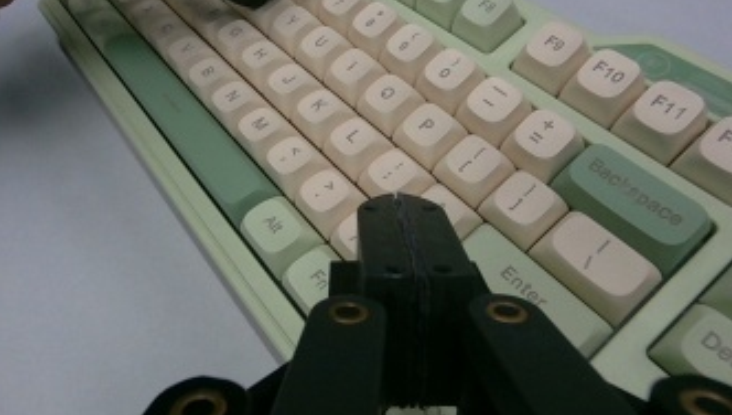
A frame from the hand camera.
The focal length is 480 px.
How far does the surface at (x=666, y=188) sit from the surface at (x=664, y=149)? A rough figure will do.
15 mm
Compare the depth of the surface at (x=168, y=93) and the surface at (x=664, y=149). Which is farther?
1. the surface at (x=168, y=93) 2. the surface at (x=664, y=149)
1
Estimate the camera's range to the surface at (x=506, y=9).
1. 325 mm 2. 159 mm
2
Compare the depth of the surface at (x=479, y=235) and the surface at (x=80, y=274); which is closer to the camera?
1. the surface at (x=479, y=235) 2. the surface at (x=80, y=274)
1
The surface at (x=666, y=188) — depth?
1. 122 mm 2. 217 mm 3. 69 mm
1
